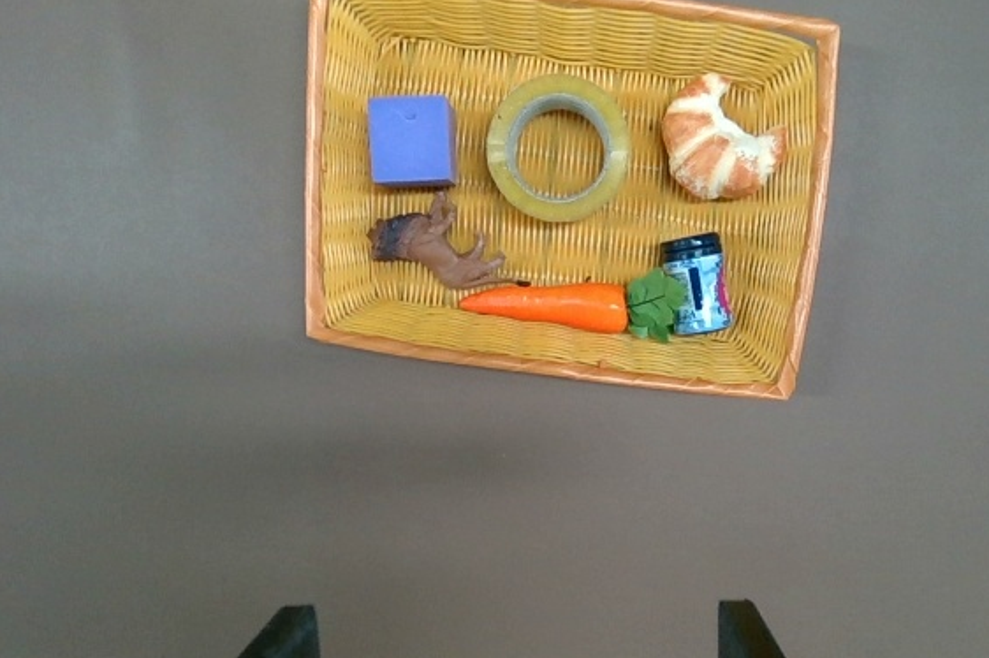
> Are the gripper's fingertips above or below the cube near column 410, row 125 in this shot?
below
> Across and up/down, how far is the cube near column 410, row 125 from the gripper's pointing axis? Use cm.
left 10.3 and up 19.9
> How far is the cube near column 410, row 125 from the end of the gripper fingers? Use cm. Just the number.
43.9
